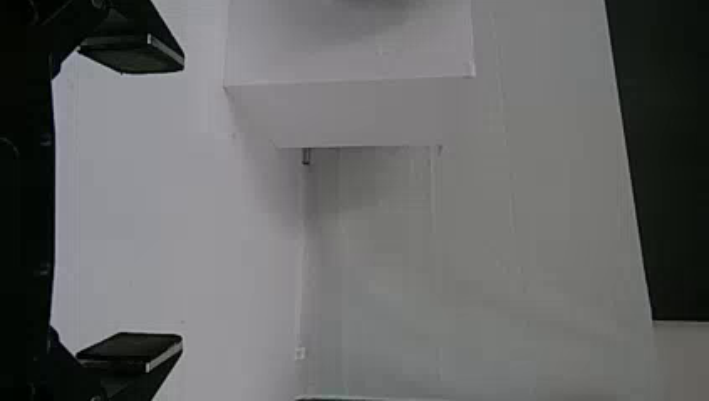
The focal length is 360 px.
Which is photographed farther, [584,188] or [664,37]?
[664,37]

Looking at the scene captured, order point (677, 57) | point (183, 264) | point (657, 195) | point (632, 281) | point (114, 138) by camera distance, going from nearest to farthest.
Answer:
point (114, 138) → point (183, 264) → point (632, 281) → point (657, 195) → point (677, 57)

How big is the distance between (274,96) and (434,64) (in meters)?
0.271

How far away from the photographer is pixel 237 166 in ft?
2.111

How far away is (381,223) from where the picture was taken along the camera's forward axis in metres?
1.090

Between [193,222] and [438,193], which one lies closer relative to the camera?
[193,222]

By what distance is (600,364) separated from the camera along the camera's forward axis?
0.961 m

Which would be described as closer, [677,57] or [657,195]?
[657,195]

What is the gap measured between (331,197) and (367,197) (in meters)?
0.114

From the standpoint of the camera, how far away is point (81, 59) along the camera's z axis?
1.039ft

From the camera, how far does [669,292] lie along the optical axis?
1045 mm

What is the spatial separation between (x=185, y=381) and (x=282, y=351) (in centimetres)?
43.7

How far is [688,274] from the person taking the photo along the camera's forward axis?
1052mm

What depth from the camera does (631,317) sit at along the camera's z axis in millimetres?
981

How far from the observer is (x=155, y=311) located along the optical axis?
0.413 m

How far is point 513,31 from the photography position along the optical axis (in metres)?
1.194

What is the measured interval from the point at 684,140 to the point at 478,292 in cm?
84.0

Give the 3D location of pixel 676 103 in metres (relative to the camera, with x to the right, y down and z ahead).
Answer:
(1.047, -0.317, 1.159)

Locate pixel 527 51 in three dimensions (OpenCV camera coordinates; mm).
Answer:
(565, -489, 1175)

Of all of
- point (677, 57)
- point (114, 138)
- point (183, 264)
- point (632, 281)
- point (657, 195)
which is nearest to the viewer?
point (114, 138)

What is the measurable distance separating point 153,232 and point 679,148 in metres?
1.464

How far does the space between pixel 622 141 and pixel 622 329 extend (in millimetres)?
552

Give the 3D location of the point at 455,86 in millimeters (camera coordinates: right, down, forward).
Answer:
(161, -183, 579)
